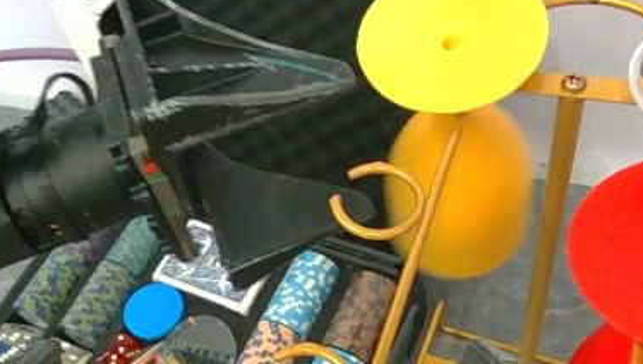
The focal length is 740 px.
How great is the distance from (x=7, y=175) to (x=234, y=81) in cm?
11.1

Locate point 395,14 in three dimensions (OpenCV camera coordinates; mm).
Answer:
(30, -69, 324)

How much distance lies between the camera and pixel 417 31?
0.318 metres

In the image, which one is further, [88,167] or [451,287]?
[451,287]

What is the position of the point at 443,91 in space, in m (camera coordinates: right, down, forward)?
(0.047, -0.035, 0.303)

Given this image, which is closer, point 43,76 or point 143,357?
point 143,357

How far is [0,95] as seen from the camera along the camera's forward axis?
0.869m

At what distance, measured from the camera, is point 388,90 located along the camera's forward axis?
0.998 ft

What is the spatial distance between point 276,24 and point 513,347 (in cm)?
31.9

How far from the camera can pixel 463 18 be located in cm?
32.0

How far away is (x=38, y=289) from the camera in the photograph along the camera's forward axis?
1.980 ft

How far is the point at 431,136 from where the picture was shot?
1.144 feet

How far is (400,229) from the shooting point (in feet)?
1.123

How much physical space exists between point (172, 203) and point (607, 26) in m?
0.412

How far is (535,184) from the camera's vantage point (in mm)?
695

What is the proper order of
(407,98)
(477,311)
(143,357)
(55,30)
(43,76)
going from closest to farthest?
1. (407,98)
2. (143,357)
3. (477,311)
4. (55,30)
5. (43,76)

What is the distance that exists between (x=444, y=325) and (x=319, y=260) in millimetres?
120

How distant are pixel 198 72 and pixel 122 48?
0.032m

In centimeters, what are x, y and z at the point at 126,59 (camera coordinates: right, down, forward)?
(-7.8, -4.8, 29.7)

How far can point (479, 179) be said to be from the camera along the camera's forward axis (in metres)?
0.368

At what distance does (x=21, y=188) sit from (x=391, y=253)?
0.349m

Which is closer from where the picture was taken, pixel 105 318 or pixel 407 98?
pixel 407 98

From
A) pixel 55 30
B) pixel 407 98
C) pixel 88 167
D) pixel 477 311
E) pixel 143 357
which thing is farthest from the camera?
pixel 55 30
